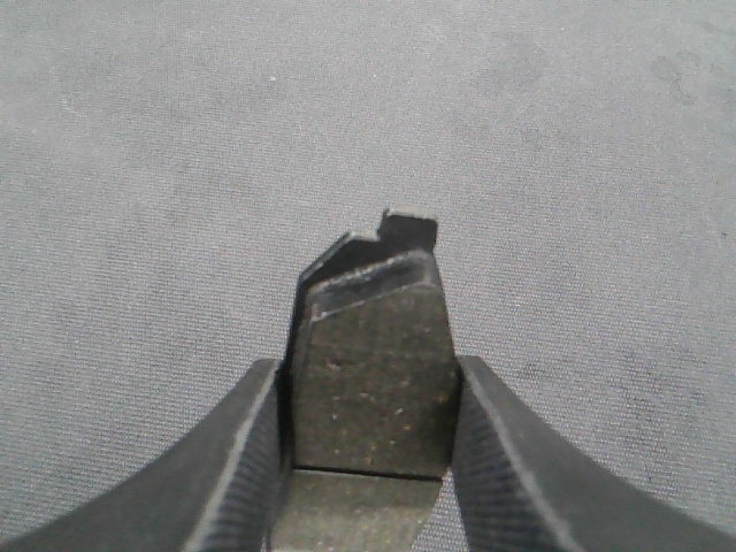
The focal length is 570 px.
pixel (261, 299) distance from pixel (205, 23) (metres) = 0.251
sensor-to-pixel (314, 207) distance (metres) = 0.359
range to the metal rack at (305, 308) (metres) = No metal rack in view
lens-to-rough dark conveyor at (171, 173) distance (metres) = 0.376
